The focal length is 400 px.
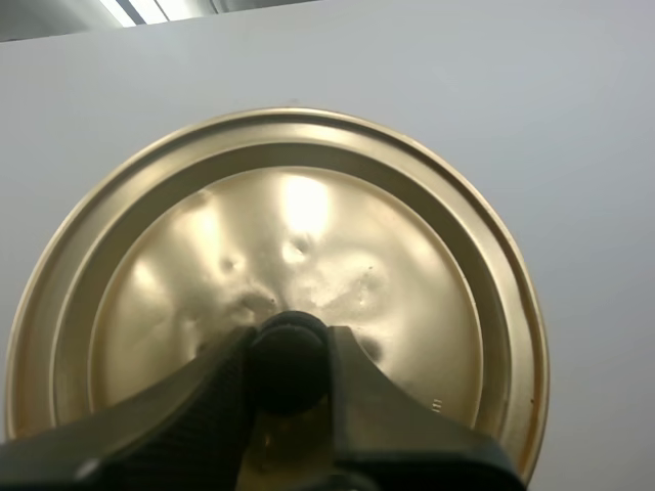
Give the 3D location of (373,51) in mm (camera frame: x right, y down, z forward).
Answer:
(32, -161, 330)

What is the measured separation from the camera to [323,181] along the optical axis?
0.16 meters

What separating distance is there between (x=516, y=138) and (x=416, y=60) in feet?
0.34

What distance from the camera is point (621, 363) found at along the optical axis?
0.25 metres

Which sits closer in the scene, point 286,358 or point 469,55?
point 286,358

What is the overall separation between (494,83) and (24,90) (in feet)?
1.32

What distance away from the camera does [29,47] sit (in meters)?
0.35

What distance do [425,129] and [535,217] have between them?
0.10m

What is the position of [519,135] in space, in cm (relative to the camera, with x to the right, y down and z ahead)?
(14.1, -8.4, 30.3)

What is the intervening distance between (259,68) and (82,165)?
17.0 centimetres

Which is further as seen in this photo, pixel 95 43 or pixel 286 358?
pixel 95 43

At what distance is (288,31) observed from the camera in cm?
34.0

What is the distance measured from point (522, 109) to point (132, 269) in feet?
0.97

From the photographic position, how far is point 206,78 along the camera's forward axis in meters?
0.34

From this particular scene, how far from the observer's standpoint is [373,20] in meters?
0.33

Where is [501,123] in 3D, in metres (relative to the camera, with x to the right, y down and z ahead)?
(0.129, -0.094, 0.307)

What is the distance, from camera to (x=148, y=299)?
15.0 centimetres

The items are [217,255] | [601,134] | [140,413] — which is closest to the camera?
[140,413]

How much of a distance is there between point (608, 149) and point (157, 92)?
0.36 metres

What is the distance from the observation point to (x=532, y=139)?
0.30m

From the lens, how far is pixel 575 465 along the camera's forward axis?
9.24 inches

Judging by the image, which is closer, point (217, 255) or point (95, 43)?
point (217, 255)

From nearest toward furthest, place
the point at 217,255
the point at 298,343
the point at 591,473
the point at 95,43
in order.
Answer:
the point at 298,343, the point at 217,255, the point at 591,473, the point at 95,43
